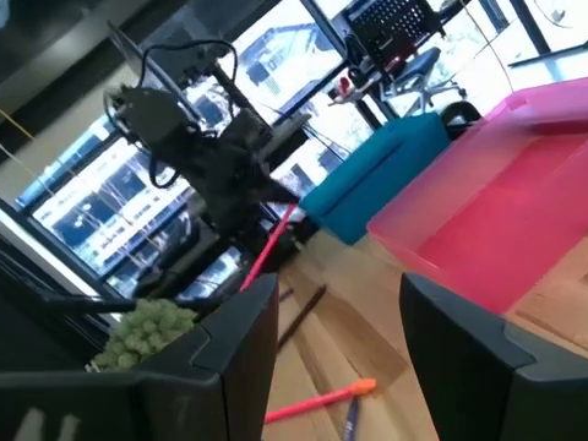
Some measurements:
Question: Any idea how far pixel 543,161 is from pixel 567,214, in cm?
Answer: About 16.1cm.

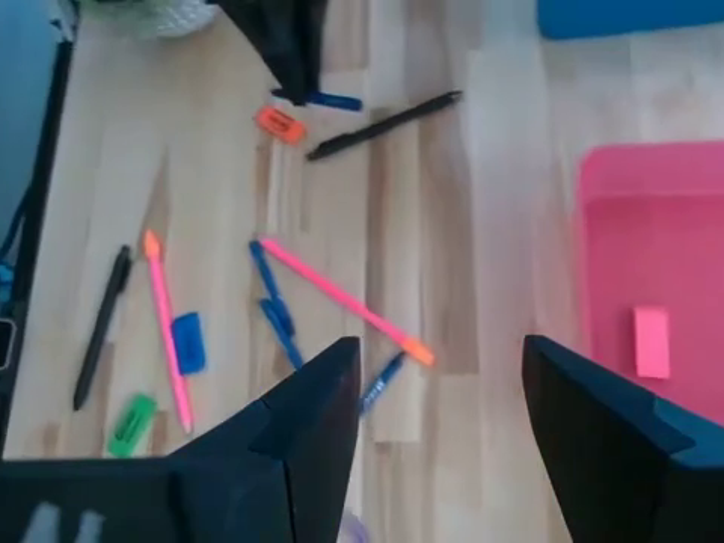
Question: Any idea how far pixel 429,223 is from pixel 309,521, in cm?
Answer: About 34.3cm.

